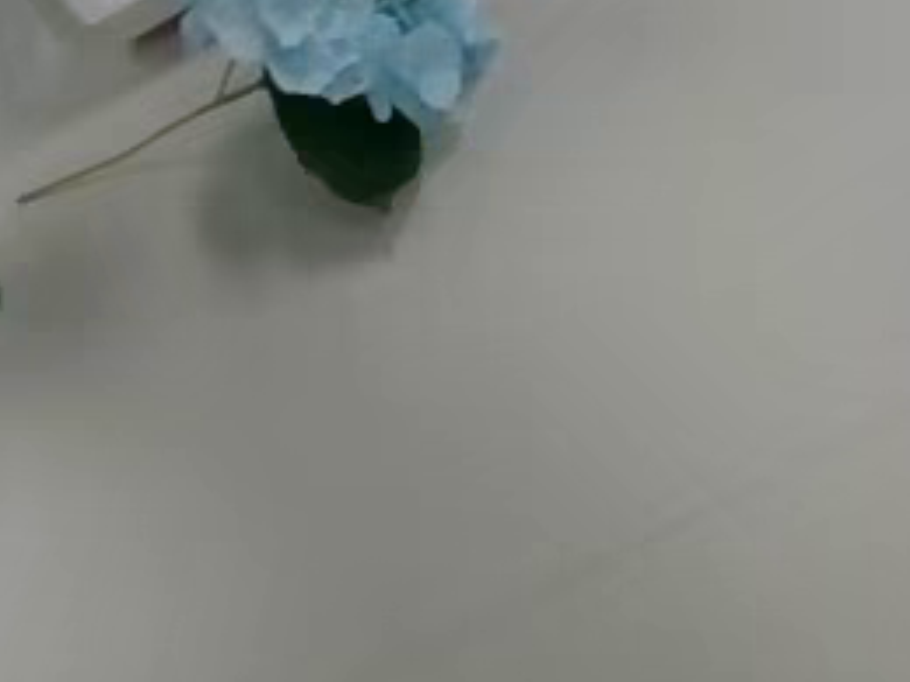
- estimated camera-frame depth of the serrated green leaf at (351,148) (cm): 66
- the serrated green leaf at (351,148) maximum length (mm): 73
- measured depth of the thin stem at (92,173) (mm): 788
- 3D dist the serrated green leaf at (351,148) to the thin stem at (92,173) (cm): 21
